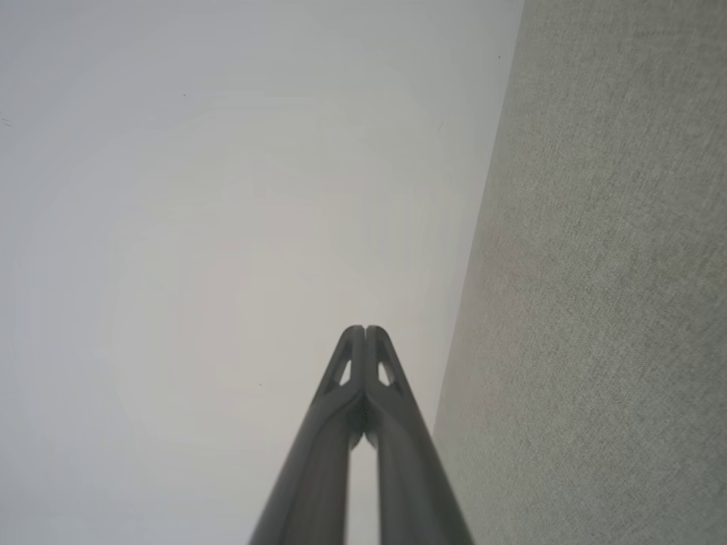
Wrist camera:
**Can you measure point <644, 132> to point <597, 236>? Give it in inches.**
2.0 inches.

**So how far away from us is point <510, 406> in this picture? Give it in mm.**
289 millimeters.

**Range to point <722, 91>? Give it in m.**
0.123 meters.

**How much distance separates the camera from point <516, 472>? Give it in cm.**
27.8 centimeters.

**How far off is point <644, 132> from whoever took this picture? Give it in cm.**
15.8 centimeters.

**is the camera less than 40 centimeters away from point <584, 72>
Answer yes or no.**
Yes.

